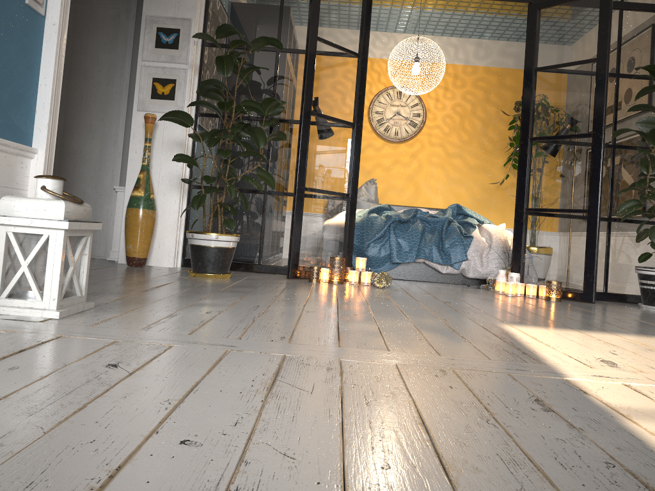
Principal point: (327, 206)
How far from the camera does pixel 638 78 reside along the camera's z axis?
14.7 feet

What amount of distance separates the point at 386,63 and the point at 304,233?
3828mm

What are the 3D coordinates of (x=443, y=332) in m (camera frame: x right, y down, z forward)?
(0.45, 0.49, 2.22)

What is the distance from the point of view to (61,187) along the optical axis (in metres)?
2.01

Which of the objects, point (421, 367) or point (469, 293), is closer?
point (421, 367)

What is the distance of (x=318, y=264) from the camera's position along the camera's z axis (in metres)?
4.20

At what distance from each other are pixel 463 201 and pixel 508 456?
249 inches

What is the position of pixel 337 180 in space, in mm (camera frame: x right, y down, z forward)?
(76, -200, 4315)

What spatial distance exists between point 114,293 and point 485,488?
7.00 feet

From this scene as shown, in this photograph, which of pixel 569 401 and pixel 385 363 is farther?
pixel 385 363

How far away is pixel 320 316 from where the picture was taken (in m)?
2.41

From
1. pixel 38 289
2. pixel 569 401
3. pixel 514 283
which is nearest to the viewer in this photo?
pixel 569 401

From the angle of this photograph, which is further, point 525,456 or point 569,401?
point 569,401

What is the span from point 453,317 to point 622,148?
265 cm

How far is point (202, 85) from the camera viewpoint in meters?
4.06

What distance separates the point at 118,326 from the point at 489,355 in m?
1.21

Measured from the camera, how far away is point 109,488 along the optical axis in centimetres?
73

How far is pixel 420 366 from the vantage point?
62.4 inches

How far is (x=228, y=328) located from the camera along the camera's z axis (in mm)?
1933

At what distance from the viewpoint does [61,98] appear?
4759 millimetres

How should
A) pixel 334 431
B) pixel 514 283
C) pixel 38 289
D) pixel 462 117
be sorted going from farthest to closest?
pixel 462 117 > pixel 514 283 > pixel 38 289 > pixel 334 431

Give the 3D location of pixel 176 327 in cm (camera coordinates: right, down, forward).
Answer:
(-50, 40, 188)

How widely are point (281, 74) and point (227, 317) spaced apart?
2780mm
